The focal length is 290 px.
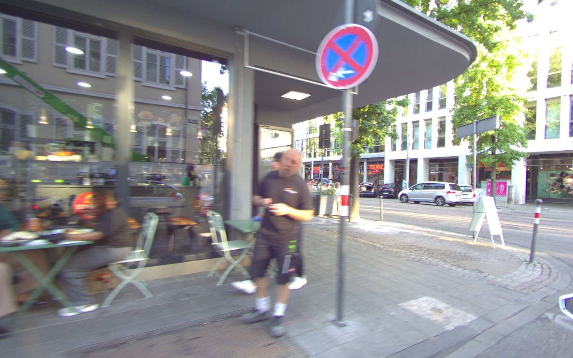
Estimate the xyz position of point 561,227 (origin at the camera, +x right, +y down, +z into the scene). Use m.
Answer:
(10.02, 1.62, 10.77)

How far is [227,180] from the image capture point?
442cm

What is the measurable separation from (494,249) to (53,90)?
16.5 meters

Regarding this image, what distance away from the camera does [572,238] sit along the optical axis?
850 cm

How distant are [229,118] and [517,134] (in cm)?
2378

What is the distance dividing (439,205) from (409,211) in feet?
15.8

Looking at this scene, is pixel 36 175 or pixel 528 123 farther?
pixel 528 123

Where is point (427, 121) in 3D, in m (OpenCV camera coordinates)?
(13.60, -5.64, 28.84)

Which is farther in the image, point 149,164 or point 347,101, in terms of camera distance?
point 149,164

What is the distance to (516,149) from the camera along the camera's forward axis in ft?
73.6

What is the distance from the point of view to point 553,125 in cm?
2115

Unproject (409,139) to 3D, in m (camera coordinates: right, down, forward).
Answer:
(12.46, -4.17, 30.28)

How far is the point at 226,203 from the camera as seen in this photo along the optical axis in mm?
4286

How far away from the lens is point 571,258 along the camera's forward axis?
20.3 feet

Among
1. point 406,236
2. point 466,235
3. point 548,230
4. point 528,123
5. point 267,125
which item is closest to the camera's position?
point 267,125

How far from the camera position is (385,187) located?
28123 millimetres

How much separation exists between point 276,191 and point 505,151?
22442 mm

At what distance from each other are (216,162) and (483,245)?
653cm

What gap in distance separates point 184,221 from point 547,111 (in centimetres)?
2702

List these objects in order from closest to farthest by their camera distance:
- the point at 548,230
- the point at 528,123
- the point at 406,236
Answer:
the point at 406,236, the point at 548,230, the point at 528,123

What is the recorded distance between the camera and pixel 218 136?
489cm

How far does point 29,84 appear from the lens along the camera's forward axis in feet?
33.3

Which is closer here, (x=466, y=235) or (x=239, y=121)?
(x=239, y=121)
